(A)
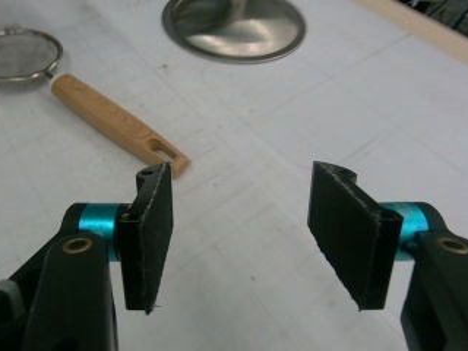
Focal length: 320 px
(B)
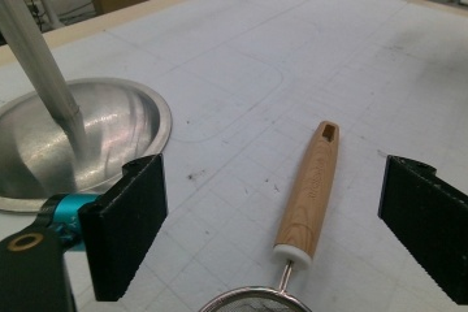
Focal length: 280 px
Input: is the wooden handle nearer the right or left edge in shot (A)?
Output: Left
